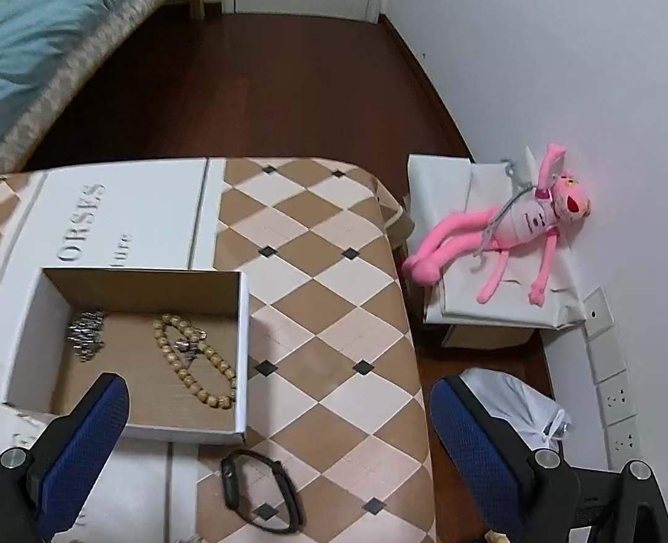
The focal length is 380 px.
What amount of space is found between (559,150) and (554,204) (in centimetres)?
13.6

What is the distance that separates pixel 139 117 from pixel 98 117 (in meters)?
0.172

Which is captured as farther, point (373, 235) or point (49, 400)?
point (373, 235)

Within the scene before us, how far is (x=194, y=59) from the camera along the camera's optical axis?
1.424 meters

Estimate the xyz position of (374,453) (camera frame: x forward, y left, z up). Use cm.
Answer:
(28.2, -3.6, -14.6)

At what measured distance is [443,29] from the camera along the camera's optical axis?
123.5 centimetres

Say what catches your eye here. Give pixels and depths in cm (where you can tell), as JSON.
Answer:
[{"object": "smooth curved rubbery band", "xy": [260, 490]}, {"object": "tabletop", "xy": [330, 344], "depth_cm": 33.0}, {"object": "tangled silver metal chain", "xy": [86, 334]}]

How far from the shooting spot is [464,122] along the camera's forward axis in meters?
1.187

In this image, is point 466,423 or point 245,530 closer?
point 466,423

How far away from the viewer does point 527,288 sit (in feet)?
2.403

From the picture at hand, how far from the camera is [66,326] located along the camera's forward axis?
28.3 cm

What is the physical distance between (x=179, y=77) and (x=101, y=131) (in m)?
0.431

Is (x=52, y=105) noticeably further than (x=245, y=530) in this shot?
Yes

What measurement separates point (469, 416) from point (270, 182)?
15.03 inches

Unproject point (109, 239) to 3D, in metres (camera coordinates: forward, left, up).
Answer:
(0.349, 0.233, 0.034)

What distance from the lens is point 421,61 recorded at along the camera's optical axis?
4.951ft

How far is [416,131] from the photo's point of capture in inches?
52.25

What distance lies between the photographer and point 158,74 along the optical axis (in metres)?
1.322
